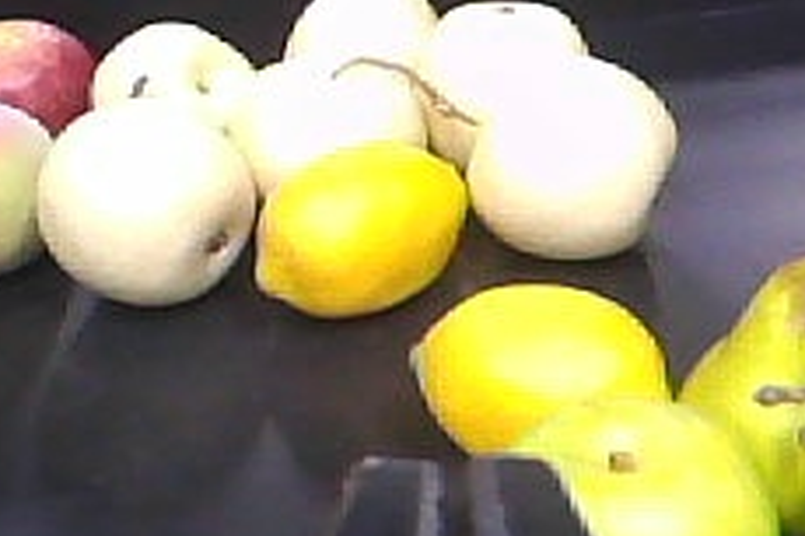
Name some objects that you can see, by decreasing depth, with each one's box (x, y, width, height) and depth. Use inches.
yellow lemon: [256, 140, 213, 179]; 25.8 in
yellow lemon: [410, 284, 262, 171]; 21.4 in

